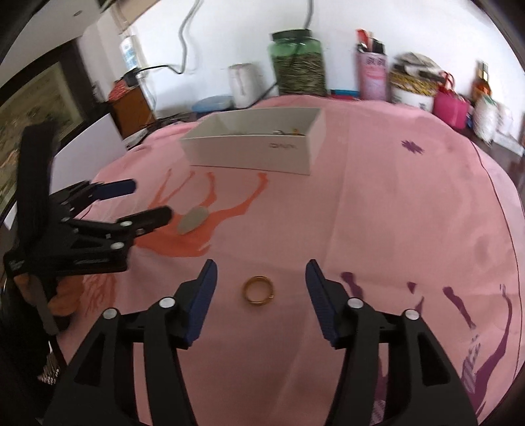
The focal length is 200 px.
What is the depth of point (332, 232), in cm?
15.3
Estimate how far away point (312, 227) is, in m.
0.161
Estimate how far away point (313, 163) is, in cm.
21.5
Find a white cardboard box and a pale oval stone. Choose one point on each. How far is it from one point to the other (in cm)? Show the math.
White cardboard box: pixel (256, 152), depth ≈ 21.7 cm
Pale oval stone: pixel (194, 220), depth ≈ 19.9 cm
Gap in the image plane ≈ 9.8 cm
Depth gap = 21.7 - 19.9 = 1.8 cm
Straight-line distance = √(gap in the image plane² + depth gap²) = √(9.8² + 1.8²) = 10.0 cm
